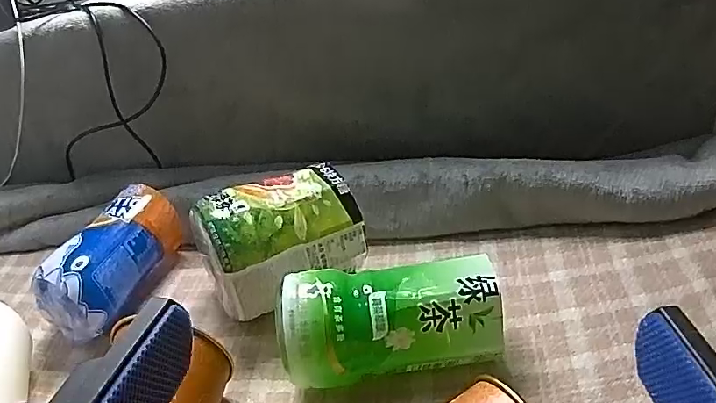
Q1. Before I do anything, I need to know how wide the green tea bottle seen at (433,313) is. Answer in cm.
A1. around 5 centimeters

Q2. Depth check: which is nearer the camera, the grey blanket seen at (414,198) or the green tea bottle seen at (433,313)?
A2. the green tea bottle

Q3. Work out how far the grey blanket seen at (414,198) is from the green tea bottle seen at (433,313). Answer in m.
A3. around 0.14 meters

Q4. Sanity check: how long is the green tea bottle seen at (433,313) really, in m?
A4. around 0.11 meters

